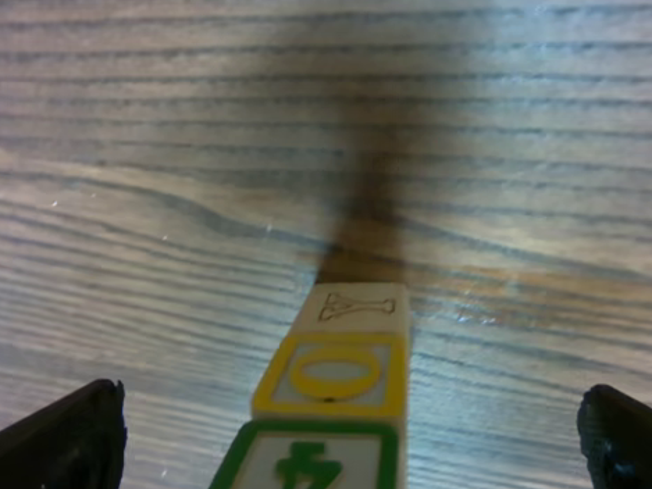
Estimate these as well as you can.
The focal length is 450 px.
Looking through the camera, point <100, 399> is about 3 inches away.
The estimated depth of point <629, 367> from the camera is 5 inches.
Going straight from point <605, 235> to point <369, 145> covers 3 inches.
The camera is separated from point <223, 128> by 5 inches.
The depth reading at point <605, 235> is 5 inches.
